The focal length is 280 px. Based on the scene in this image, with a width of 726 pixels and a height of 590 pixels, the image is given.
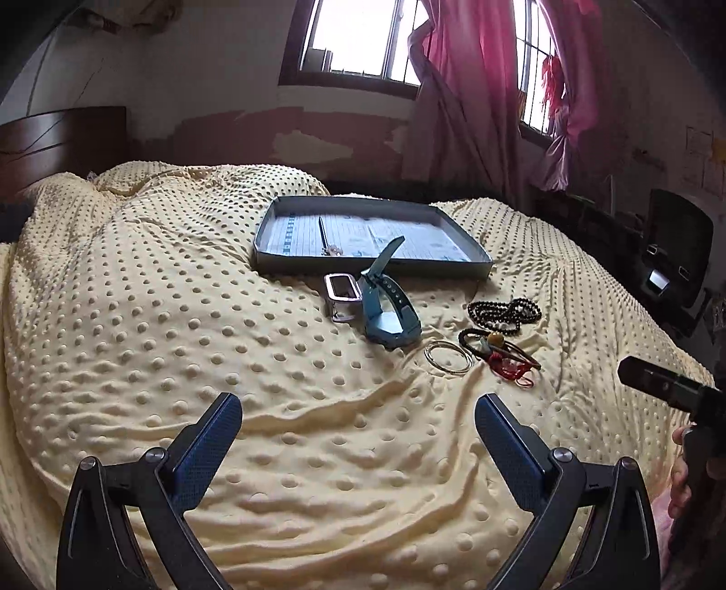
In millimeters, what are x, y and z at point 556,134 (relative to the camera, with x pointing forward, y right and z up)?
(1053, 1156, 1065)

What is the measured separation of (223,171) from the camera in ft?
2.062

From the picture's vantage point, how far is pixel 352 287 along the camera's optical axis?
0.300 m

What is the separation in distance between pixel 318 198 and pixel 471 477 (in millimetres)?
524

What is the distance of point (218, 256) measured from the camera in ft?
0.983

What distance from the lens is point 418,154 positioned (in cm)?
109.9

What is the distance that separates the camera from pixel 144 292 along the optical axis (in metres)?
0.207

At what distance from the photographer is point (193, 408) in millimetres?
150

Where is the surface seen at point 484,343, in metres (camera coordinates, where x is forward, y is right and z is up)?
(0.256, 0.124, -0.026)

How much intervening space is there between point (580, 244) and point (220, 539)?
1564mm

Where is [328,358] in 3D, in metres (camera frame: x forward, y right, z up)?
(0.220, -0.024, -0.033)

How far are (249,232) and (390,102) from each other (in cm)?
109.9

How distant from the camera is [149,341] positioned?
173 millimetres

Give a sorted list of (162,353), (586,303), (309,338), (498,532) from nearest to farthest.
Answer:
(498,532) < (162,353) < (309,338) < (586,303)

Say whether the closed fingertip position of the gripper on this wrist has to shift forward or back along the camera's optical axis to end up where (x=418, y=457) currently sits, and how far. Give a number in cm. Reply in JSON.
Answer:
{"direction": "forward", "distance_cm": 2.2}

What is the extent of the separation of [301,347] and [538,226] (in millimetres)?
819

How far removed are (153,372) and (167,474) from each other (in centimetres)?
14.0

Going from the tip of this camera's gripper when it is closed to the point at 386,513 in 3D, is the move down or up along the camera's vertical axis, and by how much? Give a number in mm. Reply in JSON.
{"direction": "down", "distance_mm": 67}

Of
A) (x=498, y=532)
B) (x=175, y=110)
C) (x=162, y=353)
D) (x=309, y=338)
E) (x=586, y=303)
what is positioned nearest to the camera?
(x=498, y=532)

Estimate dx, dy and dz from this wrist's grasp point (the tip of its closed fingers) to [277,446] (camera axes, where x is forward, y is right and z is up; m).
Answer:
(0.018, -0.048, -0.042)

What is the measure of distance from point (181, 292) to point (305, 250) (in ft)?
0.703

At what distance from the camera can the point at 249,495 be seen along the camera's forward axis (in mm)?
117

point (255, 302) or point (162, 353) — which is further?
point (255, 302)

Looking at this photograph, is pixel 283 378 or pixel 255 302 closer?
pixel 283 378

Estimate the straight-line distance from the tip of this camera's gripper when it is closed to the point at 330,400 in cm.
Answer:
5.9

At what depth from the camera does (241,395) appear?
0.169m

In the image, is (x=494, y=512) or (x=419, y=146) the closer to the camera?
(x=494, y=512)
